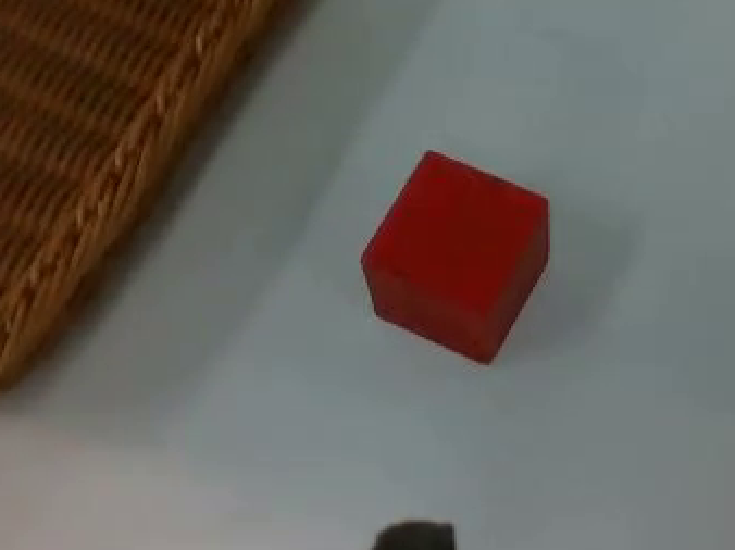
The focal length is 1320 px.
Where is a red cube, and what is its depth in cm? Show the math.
Position in the image: (455, 259)
Edge pixels: (421, 333), (491, 176)
Span in the image = √((491 - 421)² + (333 - 176)²) = 172 px
Real span ≈ 6.3 cm
Distance = focal length · real span / span in the image = 1320 · 6.3 / 172 = 48.3 cm
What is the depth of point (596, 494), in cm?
46.1
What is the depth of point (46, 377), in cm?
48.8
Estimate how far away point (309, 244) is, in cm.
50.9
